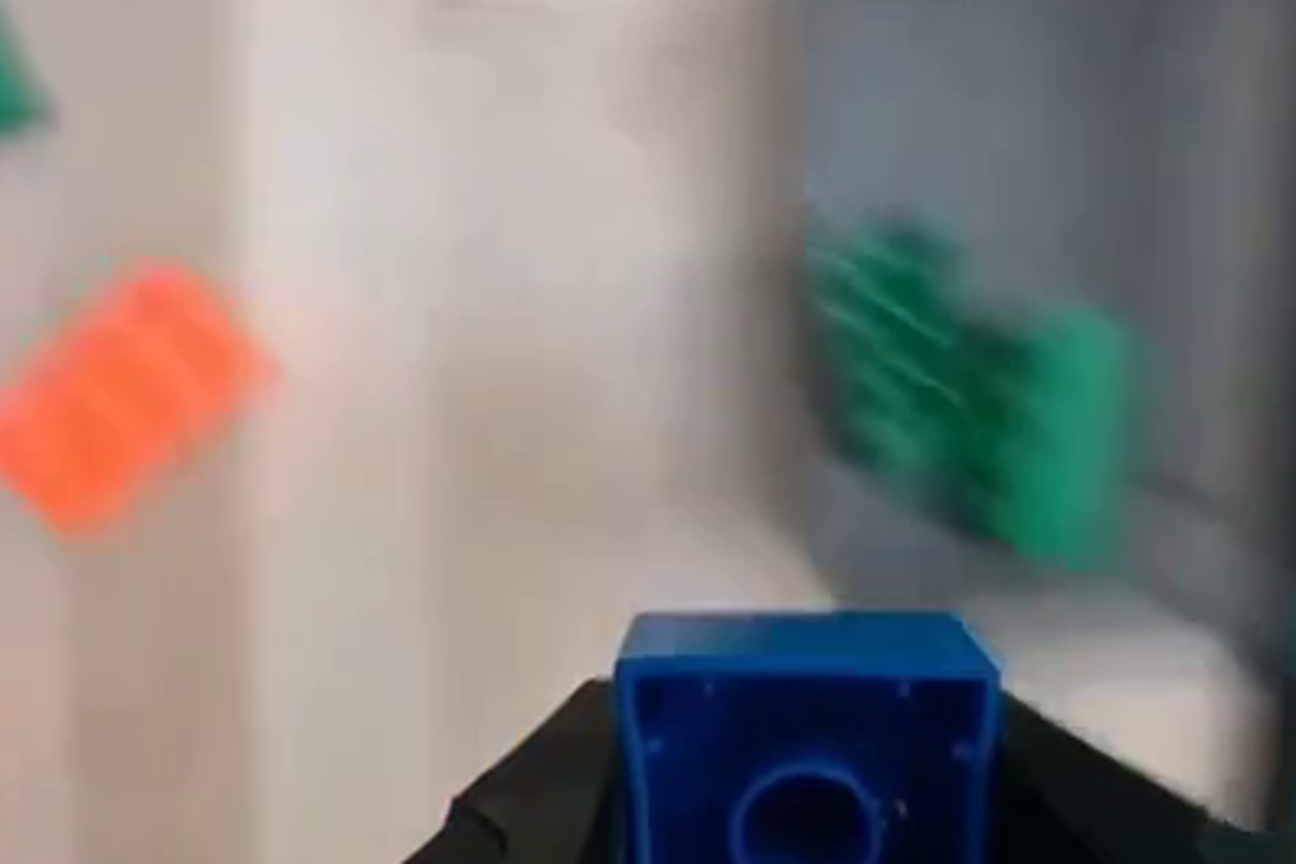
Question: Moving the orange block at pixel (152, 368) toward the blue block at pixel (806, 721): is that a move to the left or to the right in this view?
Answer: right

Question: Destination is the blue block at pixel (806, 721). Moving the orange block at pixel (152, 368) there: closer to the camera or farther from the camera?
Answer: closer

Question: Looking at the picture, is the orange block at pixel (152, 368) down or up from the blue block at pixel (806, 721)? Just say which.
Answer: up

